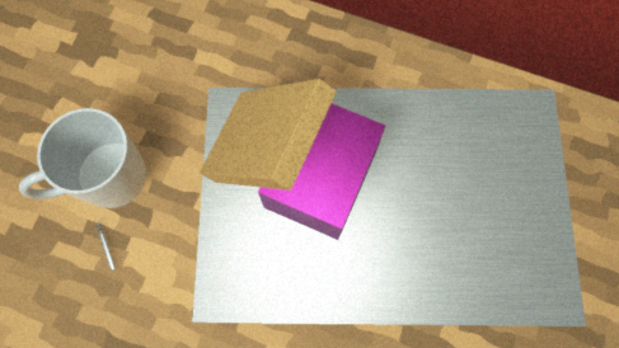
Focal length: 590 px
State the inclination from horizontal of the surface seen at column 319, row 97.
About 37°
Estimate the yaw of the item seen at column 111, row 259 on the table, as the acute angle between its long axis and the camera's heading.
About 23°
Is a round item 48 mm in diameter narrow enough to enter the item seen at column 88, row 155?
Yes
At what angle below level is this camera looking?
About 75°
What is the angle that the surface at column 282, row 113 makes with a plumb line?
About 38°
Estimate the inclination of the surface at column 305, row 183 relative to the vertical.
About 90°
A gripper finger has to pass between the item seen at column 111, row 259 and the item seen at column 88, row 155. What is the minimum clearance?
About 15 mm
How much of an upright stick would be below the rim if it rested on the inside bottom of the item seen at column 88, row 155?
About 83 mm
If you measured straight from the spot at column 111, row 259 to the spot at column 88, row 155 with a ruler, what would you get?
About 115 mm
